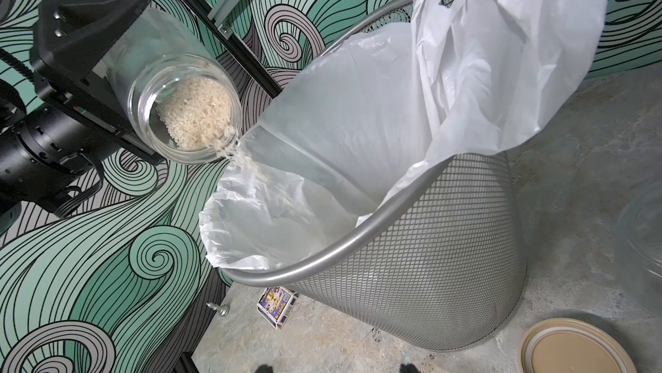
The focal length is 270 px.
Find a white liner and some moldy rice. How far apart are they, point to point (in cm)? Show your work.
White liner: pixel (357, 114), depth ~ 33.6 cm
Moldy rice: pixel (195, 110), depth ~ 21.6 cm
Difference in the image plane ~ 14.9 cm
Depth difference = 33.6 - 21.6 = 12.0 cm
Total distance = sqrt(difference in the image plane**2 + depth difference**2) = sqrt(14.9**2 + 12.0**2) = 19.1 cm
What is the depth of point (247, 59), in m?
0.770
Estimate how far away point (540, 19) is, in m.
0.115
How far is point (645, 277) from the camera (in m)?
0.262
